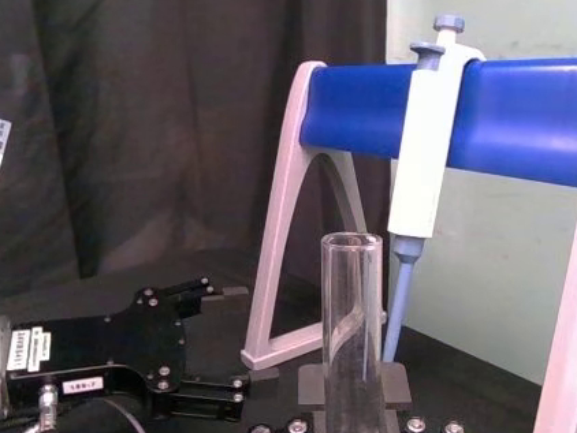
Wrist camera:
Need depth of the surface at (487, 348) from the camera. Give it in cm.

approx. 87.0 centimetres

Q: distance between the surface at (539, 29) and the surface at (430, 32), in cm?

approx. 17.3 centimetres

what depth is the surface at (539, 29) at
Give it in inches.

approx. 26.5 inches

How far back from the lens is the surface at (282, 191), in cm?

approx. 48.7 centimetres

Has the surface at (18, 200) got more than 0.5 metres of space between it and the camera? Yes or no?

yes

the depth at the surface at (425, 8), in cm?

approx. 80.0 centimetres

